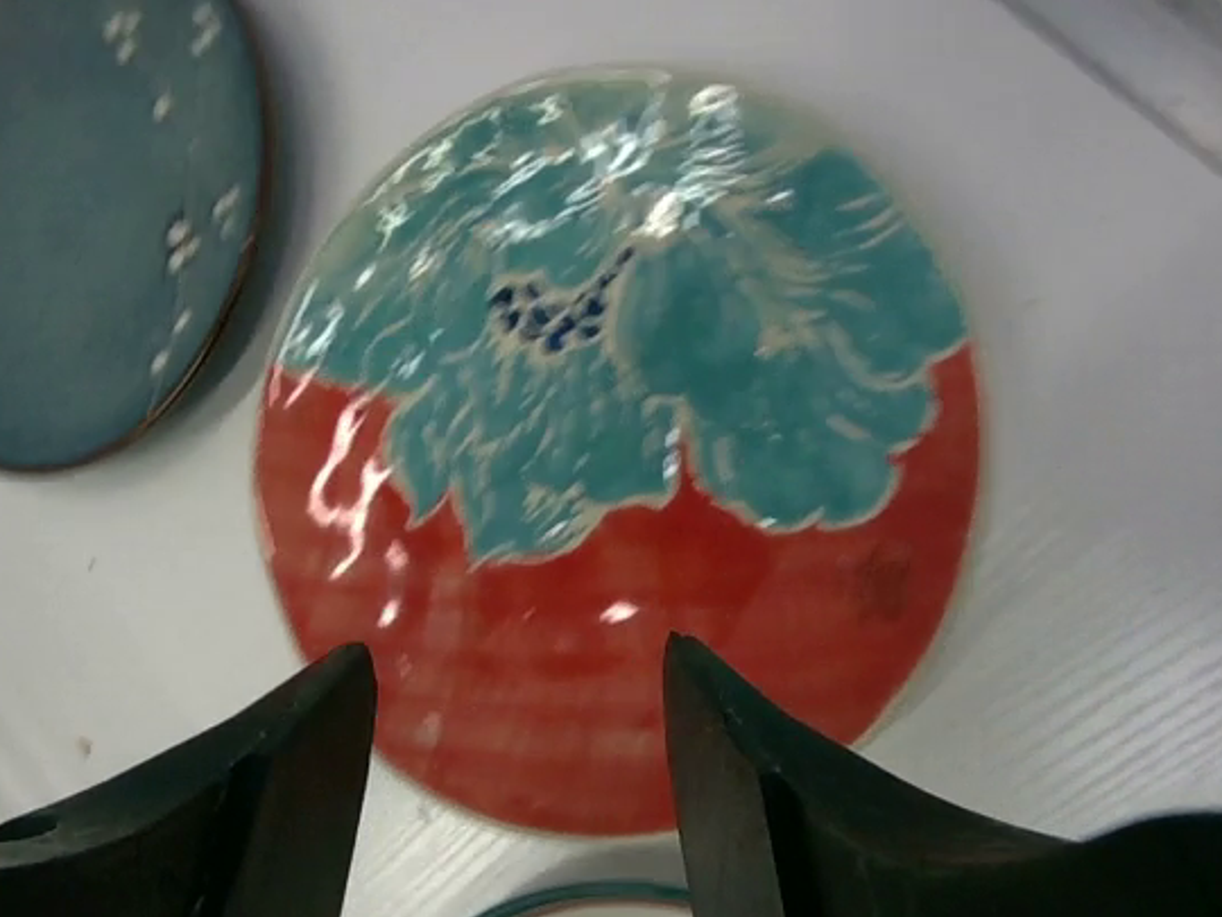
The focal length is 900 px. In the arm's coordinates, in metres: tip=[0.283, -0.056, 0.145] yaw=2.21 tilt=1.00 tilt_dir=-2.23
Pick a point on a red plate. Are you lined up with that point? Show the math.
Red plate: at (775, 583)
Going straight down, the gripper lands at: (697, 636)
Error right in the image: about 0.025 m
Error up in the image: about 0.015 m
Image right, in the arm's axes = (cos(yaw), sin(yaw)) = (cos(2.21), sin(2.21)) = (-0.597, 0.803)
Image up, in the arm's axes = (-sin(yaw), cos(yaw)) = (-0.803, -0.597)
Move = error right * image right + error up * image up = 0.025 * (-0.597, 0.803) + 0.015 * (-0.803, -0.597) = (-0.027, 0.011) m
Target = tip + move = (0.283, -0.056) + (-0.027, 0.011) = (0.256, -0.045) m
Length of the move = sqrt((-0.027)^2 + 0.011^2) = 0.029 m
Lined up (within 0.02 m)? 0.029 >= 0.02, so no
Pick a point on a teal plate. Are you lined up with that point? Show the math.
Teal plate: at (59, 220)
Going straight down, the gripper lands at: (697, 636)
Error right in the image: about -0.245 m
Error up in the image: about 0.165 m
Image right, in the arm's axes = (cos(yaw), sin(yaw)) = (cos(2.21), sin(2.21)) = (-0.597, 0.803)
Image up, in the arm's axes = (-sin(yaw), cos(yaw)) = (-0.803, -0.597)
Move = error right * image right + error up * image up = -0.245 * (-0.597, 0.803) + 0.165 * (-0.803, -0.597) = (0.014, -0.295) m
Target = tip + move = (0.283, -0.056) + (0.014, -0.295) = (0.297, -0.351) m
Length of the move = sqrt(0.014^2 + (-0.295)^2) = 0.295 m
Lined up (within 0.02 m)? 0.295 >= 0.02, so no
